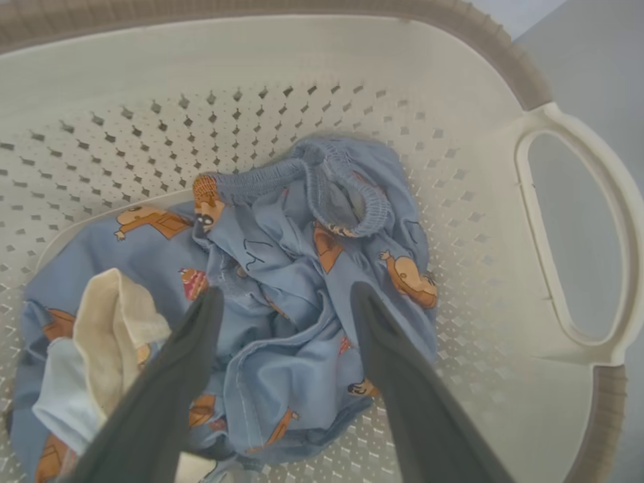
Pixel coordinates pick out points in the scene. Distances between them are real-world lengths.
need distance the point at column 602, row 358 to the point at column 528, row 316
Approximately 33 millimeters
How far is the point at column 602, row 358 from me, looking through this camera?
Approximately 145 millimeters
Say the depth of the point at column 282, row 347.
Approximately 191 millimeters
